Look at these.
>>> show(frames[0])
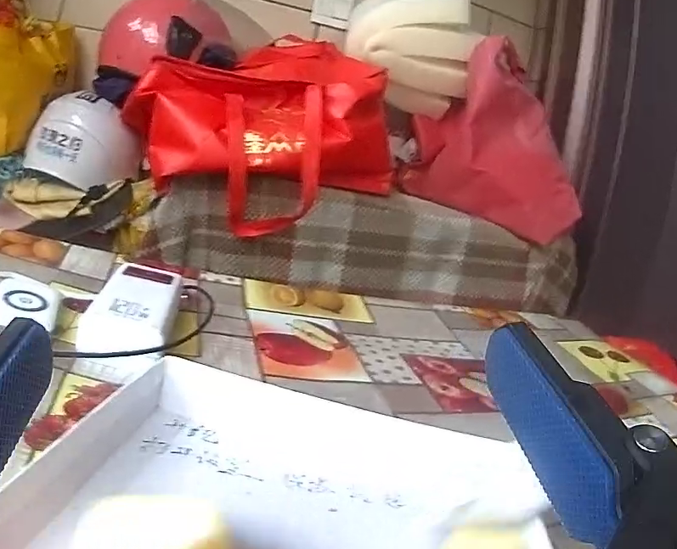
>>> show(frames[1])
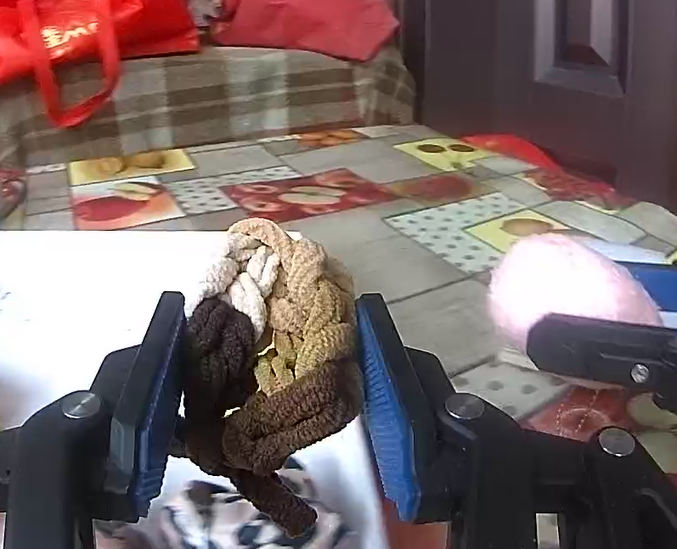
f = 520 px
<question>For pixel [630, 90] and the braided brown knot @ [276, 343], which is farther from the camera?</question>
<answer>Pixel [630, 90] is more distant.</answer>
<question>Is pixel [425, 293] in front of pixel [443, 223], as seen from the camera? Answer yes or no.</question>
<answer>yes</answer>
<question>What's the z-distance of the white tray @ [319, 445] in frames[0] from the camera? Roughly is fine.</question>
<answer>338 millimetres or so.</answer>
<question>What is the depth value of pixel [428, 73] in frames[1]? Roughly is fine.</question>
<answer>About 928 millimetres.</answer>
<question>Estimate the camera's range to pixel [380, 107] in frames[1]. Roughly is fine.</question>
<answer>Looks like 885 millimetres.</answer>
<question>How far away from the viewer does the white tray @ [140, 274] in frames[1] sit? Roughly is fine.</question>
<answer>Estimated at 336 millimetres.</answer>
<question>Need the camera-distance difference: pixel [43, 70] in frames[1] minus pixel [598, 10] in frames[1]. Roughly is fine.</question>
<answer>Depth difference is -135 millimetres.</answer>
